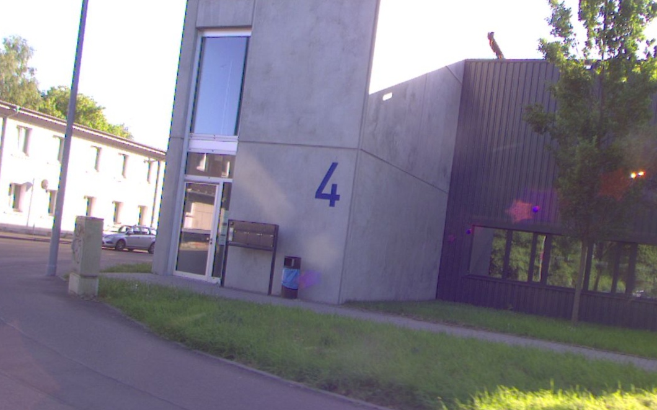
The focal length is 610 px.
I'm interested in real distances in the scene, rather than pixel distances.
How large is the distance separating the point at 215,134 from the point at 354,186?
215 inches

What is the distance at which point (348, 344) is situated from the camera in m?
8.45

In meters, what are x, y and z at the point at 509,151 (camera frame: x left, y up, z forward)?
(-5.80, 1.65, 19.27)

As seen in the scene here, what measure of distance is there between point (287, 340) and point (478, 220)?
12.5m

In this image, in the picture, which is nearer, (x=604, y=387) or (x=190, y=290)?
(x=604, y=387)

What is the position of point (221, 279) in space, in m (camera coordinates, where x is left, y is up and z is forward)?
(2.60, -1.78, 15.30)

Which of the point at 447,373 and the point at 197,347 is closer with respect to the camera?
the point at 447,373

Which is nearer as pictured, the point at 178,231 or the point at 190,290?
the point at 190,290

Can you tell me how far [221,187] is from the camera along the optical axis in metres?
15.9

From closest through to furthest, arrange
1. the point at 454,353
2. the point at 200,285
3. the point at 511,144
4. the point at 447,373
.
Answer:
the point at 447,373, the point at 454,353, the point at 200,285, the point at 511,144

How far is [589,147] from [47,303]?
37.8 feet

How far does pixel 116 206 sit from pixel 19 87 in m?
36.1

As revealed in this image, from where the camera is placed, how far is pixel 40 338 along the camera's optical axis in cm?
756

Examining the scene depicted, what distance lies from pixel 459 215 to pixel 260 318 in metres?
11.0

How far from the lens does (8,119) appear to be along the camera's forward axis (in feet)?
115

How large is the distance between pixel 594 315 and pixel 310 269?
9179 millimetres

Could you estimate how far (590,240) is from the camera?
14347 millimetres

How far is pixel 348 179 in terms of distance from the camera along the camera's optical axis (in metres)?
14.0

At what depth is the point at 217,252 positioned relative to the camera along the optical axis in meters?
18.5

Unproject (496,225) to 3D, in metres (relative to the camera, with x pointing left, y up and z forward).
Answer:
(-5.35, -0.63, 19.01)

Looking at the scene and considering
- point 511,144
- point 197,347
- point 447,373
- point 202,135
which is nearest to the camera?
point 447,373

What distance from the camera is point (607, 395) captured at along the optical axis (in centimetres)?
658

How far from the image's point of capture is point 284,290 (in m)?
13.8
